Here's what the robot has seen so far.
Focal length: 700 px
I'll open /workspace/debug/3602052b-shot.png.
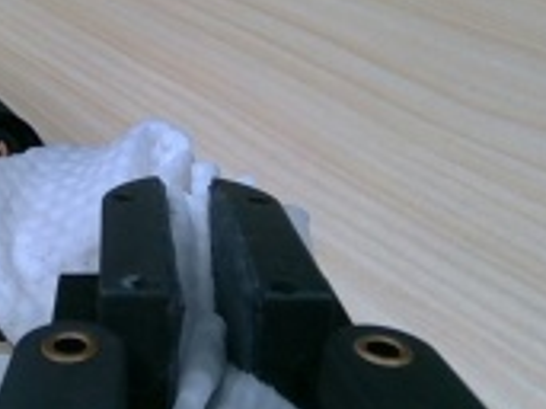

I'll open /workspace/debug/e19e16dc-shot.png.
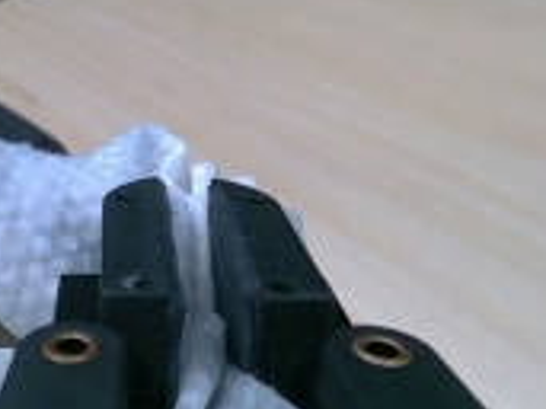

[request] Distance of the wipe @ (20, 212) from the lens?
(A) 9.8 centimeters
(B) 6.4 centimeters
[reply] A
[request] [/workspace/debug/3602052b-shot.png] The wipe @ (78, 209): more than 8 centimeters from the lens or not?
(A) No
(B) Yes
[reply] B
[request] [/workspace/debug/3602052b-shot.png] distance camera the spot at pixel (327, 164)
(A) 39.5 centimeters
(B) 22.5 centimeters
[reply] B
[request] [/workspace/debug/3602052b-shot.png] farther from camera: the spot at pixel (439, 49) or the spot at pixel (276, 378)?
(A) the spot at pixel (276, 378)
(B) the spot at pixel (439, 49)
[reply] B
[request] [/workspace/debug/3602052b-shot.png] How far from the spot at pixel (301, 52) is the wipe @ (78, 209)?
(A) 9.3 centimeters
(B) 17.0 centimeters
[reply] B
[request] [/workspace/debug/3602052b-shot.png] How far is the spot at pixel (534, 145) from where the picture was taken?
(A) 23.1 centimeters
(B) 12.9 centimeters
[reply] A
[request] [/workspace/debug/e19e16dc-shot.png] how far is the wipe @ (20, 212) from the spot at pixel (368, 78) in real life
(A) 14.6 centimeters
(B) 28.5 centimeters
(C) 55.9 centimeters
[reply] B
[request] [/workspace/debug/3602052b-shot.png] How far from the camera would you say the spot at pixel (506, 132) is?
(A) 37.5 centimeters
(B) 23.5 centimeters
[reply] B
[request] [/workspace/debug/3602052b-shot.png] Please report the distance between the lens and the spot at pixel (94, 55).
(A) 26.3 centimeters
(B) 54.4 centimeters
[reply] A
